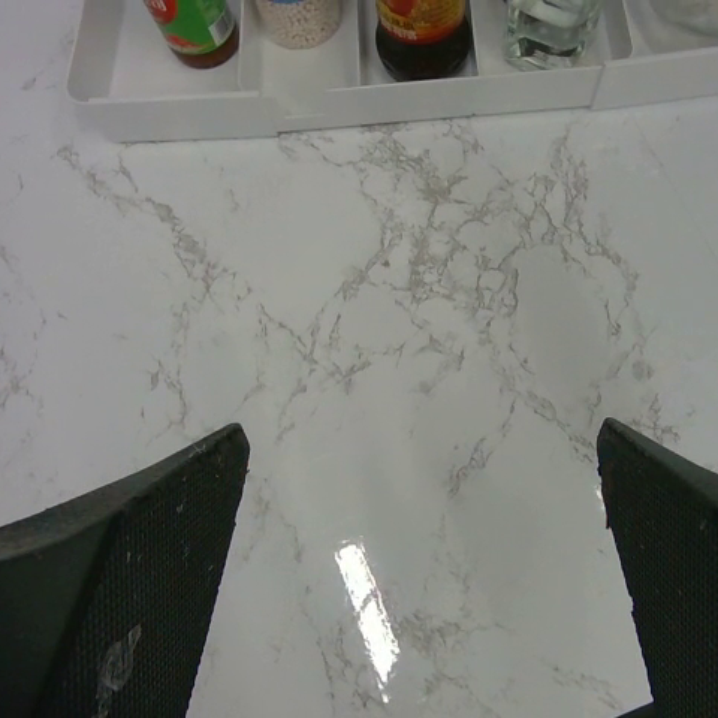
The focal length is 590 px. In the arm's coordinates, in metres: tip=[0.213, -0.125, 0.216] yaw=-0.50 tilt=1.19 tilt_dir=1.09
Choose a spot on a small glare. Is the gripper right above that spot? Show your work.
Small glare: at (352, 561)
Going straight down, the gripper lands at: (441, 501)
Offset right in the picture ≈ -0.052 m
Offset up in the picture ≈ -0.034 m
Picture right, in the arm's axes = (cos(yaw), sin(yaw)) = (cos(-0.50), sin(-0.50)) = (0.878, -0.479)
Picture up, in the arm's axes = (-sin(yaw), cos(yaw)) = (0.479, 0.878)
Move = offset right * picture right + offset up * picture up = -0.052 * (0.878, -0.479) + (-0.034) * (0.479, 0.878) = (-0.062, -0.005) m
Target = tip + move = (0.213, -0.125) + (-0.062, -0.005) = (0.151, -0.130) m
Length of the move = sqrt((-0.062)^2 + (-0.005)^2) = 0.062 m
Lined up (within 0.02 m)? 0.062 >= 0.02, so no
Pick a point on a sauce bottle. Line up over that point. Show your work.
Sauce bottle: at (199, 29)
Going straight down, the gripper lands at: (441, 501)
Offset right in the picture ≈ -0.163 m
Offset up in the picture ≈ 0.317 m
Picture right, in the arm's axes = (cos(yaw), sin(yaw)) = (cos(-0.50), sin(-0.50)) = (0.878, -0.479)
Picture up, in the arm's axes = (-sin(yaw), cos(yaw)) = (0.479, 0.878)
Move = offset right * picture right + offset up * picture up = -0.163 * (0.878, -0.479) + 0.317 * (0.479, 0.878) = (0.009, 0.356) m
Target = tip + move = (0.213, -0.125) + (0.009, 0.356) = (0.222, 0.231) m
Length of the move = sqrt(0.009^2 + 0.356^2) = 0.356 m
Lined up to begin with (within 0.02 m)? 0.356 >= 0.02, so no
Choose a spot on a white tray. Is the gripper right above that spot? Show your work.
White tray: at (126, 78)
Going straight down, the gripper lands at: (441, 501)
Offset right in the picture ≈ -0.234 m
Offset up in the picture ≈ 0.311 m
Picture right, in the arm's axes = (cos(yaw), sin(yaw)) = (cos(-0.50), sin(-0.50)) = (0.878, -0.479)
Picture up, in the arm's axes = (-sin(yaw), cos(yaw)) = (0.479, 0.878)
Move = offset right * picture right + offset up * picture up = -0.234 * (0.878, -0.479) + 0.311 * (0.479, 0.878) = (-0.056, 0.385) m
Target = tip + move = (0.213, -0.125) + (-0.056, 0.385) = (0.157, 0.260) m
Length of the move = sqrt((-0.056)^2 + 0.385^2) = 0.389 m
Lined up (within 0.02 m)? 0.389 >= 0.02, so no
